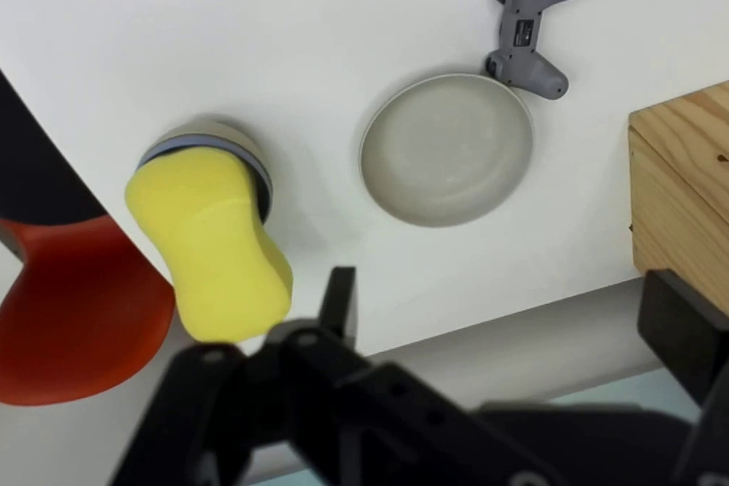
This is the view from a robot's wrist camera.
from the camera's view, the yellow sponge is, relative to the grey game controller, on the left.
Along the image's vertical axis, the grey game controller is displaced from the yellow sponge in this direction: up.
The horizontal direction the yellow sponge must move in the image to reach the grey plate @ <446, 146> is right.
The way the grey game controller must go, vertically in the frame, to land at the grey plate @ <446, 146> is down.
